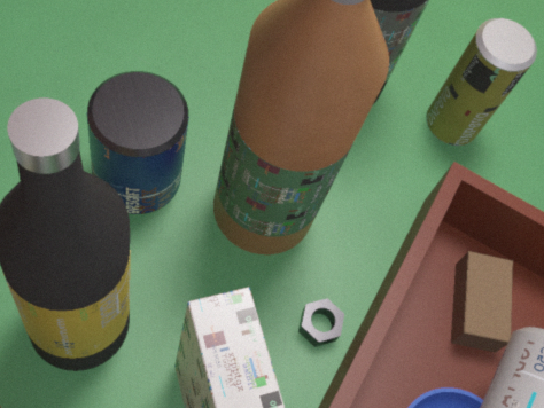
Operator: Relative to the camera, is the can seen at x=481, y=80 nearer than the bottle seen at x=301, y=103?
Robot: No.
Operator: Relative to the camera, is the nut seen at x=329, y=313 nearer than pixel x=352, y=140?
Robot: No.
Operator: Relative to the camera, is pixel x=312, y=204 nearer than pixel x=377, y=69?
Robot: No.
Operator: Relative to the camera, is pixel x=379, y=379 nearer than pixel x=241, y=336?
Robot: No.
